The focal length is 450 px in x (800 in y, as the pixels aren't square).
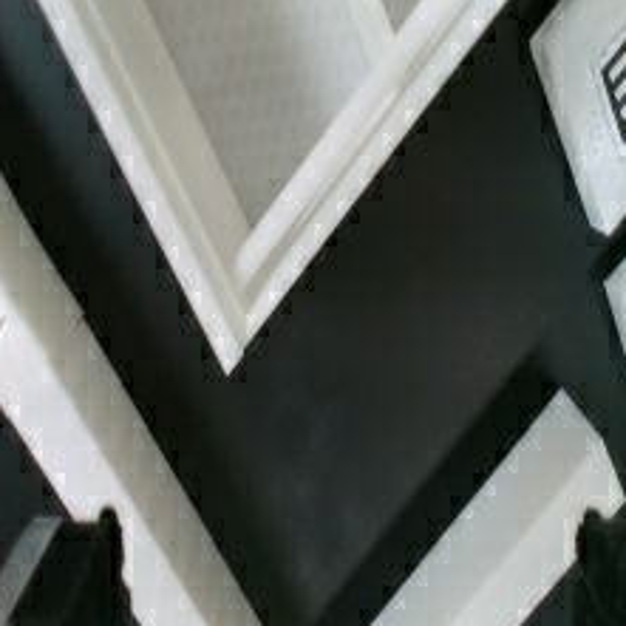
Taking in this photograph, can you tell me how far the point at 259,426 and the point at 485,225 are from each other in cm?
11.2

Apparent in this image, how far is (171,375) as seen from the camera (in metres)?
0.199

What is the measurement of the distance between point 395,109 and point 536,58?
8.5 centimetres

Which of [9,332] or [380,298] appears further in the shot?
[380,298]

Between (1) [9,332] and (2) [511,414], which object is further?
(2) [511,414]

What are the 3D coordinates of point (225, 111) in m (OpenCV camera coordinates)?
(-0.035, -0.045, 0.180)

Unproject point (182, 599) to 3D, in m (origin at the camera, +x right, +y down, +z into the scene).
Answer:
(-0.053, 0.066, 0.184)

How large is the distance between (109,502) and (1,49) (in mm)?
107

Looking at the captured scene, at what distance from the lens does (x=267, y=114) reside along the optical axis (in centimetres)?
18.0

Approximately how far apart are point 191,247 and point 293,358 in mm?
77

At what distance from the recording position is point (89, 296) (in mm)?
193

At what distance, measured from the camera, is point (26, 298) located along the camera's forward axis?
0.168 metres

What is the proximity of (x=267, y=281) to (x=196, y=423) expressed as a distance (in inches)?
3.26

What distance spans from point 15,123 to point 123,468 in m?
0.088

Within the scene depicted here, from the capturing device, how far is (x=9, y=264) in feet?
0.547

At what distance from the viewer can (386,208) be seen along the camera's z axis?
189 mm

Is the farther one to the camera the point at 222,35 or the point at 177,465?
the point at 177,465

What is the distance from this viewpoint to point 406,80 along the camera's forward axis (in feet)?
0.434

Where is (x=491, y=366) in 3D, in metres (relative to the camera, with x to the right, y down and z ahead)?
(0.081, 0.014, 0.202)

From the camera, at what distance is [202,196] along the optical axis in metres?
0.145

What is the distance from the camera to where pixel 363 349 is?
19.9cm
